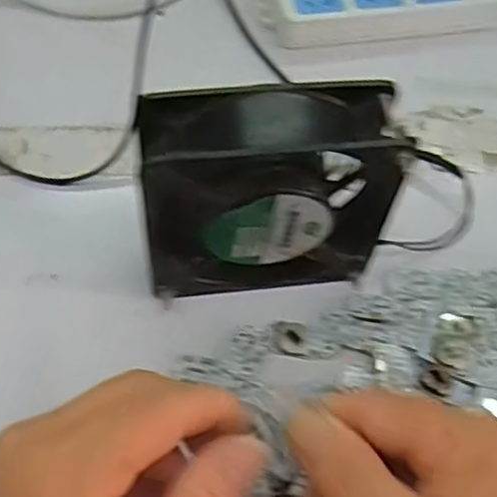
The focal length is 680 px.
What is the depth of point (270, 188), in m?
0.315
